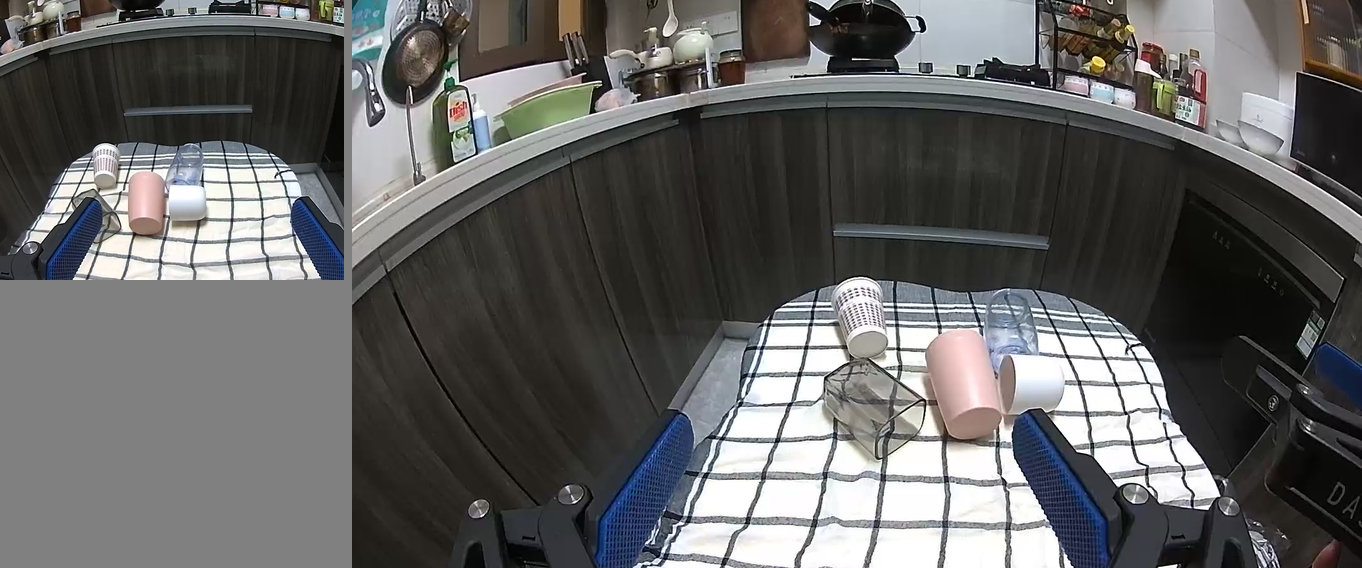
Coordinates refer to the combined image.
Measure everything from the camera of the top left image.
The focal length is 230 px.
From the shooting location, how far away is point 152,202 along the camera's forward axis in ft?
1.291

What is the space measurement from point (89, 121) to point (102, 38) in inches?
16.46

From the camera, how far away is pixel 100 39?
2.915 feet

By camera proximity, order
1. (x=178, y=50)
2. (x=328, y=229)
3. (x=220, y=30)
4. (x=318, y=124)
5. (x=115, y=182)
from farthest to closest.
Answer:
(x=318, y=124), (x=178, y=50), (x=220, y=30), (x=115, y=182), (x=328, y=229)

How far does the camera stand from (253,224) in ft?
1.257

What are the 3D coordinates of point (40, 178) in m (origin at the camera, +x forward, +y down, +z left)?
(0.960, 0.183, 0.632)

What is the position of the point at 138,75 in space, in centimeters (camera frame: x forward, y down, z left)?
(95.7, -27.5, 14.8)

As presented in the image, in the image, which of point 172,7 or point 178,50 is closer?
point 178,50

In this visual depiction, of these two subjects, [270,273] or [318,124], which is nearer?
[270,273]

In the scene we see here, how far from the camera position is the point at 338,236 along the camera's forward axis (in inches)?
2.60

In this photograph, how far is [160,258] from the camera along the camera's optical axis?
0.348m

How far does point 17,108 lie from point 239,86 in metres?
0.957

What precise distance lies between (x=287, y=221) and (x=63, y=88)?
1.084 meters

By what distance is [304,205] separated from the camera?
0.092m

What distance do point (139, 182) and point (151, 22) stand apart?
2.183 feet

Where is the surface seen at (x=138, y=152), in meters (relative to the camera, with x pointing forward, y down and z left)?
(0.640, 0.034, 0.094)

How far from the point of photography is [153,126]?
42.20 inches

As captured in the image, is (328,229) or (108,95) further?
(108,95)

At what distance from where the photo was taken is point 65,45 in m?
0.913

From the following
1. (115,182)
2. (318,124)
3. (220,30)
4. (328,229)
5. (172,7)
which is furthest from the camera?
(172,7)

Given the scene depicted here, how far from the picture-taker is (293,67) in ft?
2.753

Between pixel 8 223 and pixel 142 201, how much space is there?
2.380 ft

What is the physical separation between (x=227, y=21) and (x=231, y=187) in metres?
0.636
